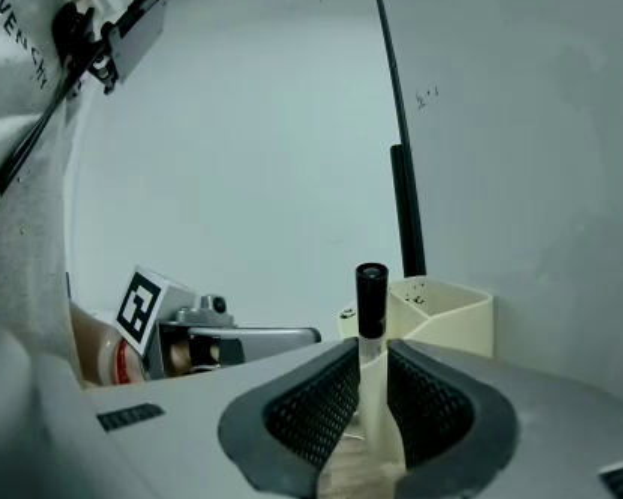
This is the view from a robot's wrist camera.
The depth of point (352, 33) is 1.27 m.
Between point (233, 257) and point (470, 250), the one that comes first in depth is point (470, 250).
Measured from the camera, point (410, 151) is 0.23 m away.
In camera coordinates, point (328, 84) has a depth of 1.31 m.
In camera coordinates, point (239, 215) has a depth of 1.38 m.
The distance from point (233, 257) to point (470, 250) is 1.38 m.
Point (216, 202) lies at roughly 1.38 m from the camera.
The Euclidean distance from point (352, 33) to point (239, 215) measures 1.57 m.
